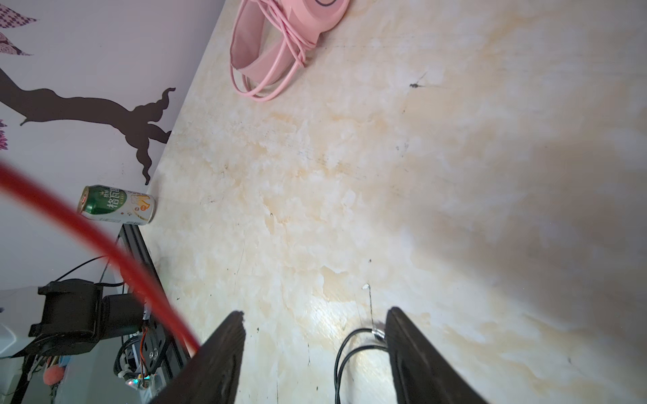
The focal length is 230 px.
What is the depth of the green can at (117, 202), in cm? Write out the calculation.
Physical size ≈ 6.2 cm
Endpoints: (114, 221), (120, 189)
Size in pixels = √((120 − 114)² + (221 − 189)²) = 33 px
Distance = focal length × physical size / size in pixels = 230 × 6.2 / 33 = 43.2 cm
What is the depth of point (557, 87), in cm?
15.4
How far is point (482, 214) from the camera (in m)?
0.16
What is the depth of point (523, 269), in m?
0.14
